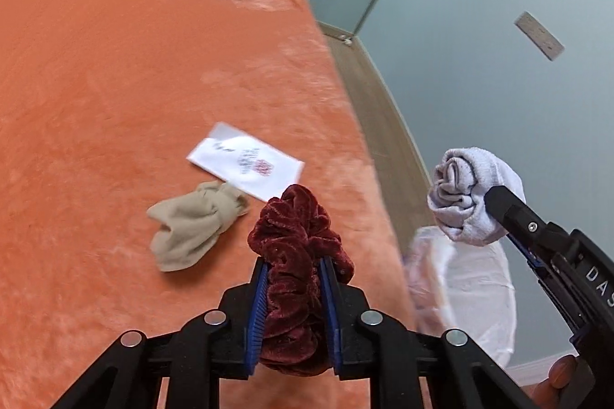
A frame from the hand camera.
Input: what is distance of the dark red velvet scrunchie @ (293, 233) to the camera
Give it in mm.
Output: 126 mm
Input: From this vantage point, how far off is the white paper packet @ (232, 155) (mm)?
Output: 291 mm
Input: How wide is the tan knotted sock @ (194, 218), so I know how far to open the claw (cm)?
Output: 5.0 cm
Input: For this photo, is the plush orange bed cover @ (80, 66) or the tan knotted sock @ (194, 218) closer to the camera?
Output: the tan knotted sock
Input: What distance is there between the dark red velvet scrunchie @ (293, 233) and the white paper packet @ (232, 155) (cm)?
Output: 18.6 cm
